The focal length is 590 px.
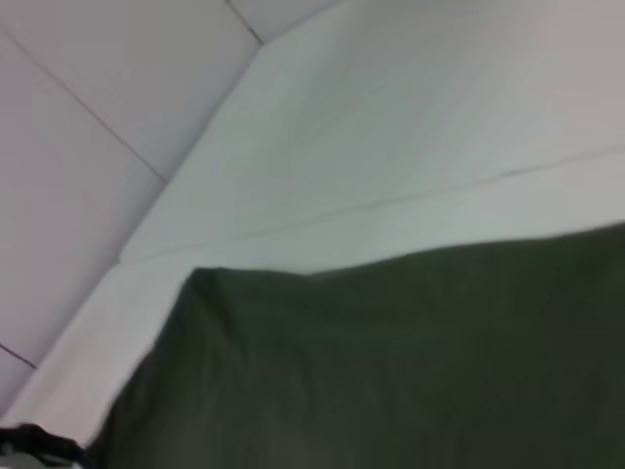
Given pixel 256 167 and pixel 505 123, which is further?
pixel 256 167

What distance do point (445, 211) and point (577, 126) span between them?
0.129 metres

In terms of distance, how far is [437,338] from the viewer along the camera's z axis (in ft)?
1.387

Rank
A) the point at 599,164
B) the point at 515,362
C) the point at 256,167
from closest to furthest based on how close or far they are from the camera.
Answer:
the point at 515,362, the point at 599,164, the point at 256,167

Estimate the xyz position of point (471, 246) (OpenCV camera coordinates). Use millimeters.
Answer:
(118, 8, 458)

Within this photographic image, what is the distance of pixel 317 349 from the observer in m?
0.495

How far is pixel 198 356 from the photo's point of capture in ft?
1.884

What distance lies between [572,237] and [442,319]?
0.344 ft

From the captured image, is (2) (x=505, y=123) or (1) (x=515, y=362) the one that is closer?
(1) (x=515, y=362)

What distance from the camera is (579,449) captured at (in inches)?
12.31

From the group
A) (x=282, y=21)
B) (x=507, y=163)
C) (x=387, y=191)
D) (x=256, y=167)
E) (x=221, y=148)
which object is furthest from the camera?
(x=282, y=21)

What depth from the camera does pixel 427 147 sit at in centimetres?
62.9

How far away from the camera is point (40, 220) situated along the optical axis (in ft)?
3.222

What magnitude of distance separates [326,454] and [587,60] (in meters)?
0.422

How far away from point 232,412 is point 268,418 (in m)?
0.044

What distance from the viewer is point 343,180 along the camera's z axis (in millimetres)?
696

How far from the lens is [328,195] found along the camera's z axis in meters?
0.696

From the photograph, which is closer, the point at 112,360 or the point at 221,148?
the point at 112,360

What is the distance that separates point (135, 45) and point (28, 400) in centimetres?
66.3

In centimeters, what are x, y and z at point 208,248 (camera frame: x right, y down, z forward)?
(-15.1, 1.7, 81.5)

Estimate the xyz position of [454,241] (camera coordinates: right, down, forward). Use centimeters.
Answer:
(11.5, 0.5, 50.2)

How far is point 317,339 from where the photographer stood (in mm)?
503

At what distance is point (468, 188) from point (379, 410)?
230 mm
